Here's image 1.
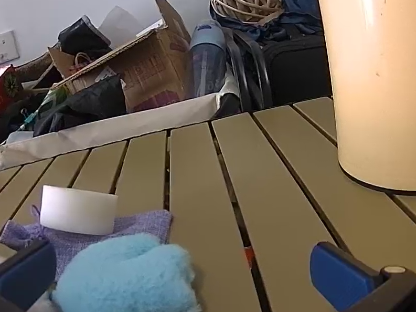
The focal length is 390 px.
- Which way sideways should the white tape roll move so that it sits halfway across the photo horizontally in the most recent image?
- right
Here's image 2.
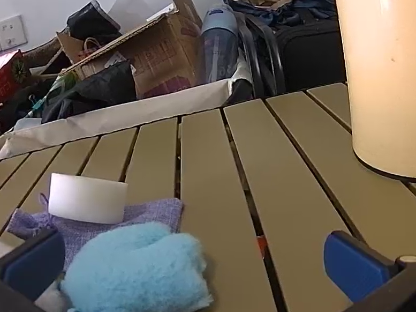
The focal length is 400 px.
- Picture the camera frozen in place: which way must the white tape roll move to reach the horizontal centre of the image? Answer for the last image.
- right
